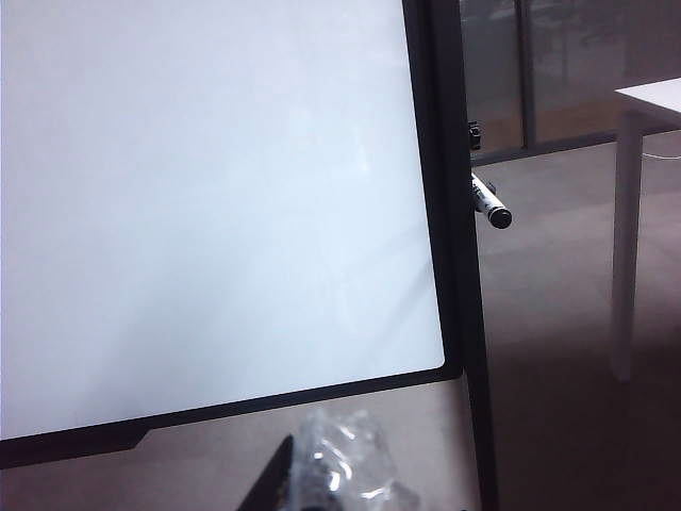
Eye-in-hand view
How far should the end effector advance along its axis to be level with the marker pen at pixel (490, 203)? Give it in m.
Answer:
The marker pen at pixel (490, 203): 0.300m.
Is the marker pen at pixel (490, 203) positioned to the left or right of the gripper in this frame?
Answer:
Right, I think.
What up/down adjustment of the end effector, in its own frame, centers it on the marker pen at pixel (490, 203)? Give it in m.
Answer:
Move the gripper 0.091m down.
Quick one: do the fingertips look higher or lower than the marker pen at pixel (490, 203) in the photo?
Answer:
In the photo, the fingertips appear lower than the marker pen at pixel (490, 203).
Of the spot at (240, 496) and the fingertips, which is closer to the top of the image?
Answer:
The fingertips are nearer the top of the image than the spot at (240, 496).
